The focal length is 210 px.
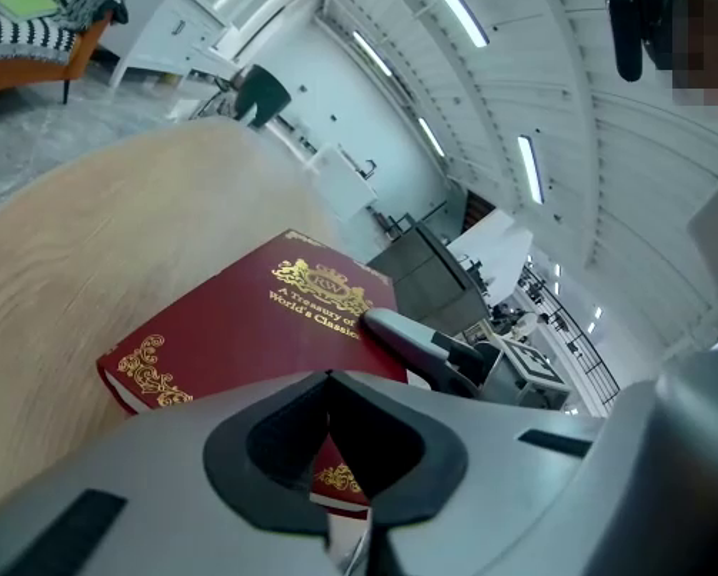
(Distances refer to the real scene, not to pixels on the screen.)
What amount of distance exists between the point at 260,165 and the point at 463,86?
3804 mm

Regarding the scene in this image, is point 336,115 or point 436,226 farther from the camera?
point 436,226

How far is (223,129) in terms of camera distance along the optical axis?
0.41 m

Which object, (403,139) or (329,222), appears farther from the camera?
(403,139)

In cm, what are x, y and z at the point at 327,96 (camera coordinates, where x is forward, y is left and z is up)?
(394.6, 61.2, 452.7)

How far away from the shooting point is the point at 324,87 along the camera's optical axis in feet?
12.47

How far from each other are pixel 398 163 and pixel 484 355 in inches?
239.07

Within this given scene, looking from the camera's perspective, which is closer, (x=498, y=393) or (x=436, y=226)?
(x=498, y=393)

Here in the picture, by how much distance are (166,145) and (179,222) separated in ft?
0.59

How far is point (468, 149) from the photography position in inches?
161.68

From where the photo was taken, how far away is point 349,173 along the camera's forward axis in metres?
2.60

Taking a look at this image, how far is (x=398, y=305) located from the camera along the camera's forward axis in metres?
1.53

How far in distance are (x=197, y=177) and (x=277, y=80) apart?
9.131 ft

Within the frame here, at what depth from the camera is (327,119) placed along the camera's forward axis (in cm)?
430.6

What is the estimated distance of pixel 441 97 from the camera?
336.1 centimetres

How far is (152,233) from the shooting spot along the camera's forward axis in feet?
0.51

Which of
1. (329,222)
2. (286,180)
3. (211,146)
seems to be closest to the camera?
(211,146)

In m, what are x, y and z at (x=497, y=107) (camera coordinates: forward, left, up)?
(2.391, -2.214, 2.607)

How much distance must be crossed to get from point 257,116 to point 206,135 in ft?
9.31

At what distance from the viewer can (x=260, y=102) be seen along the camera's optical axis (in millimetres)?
1958

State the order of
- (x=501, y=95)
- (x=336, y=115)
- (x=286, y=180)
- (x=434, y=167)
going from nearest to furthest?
(x=286, y=180), (x=501, y=95), (x=336, y=115), (x=434, y=167)

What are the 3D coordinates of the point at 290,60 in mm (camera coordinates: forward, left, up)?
(3214, 1396, 5184)

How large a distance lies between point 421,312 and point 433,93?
4.79 metres
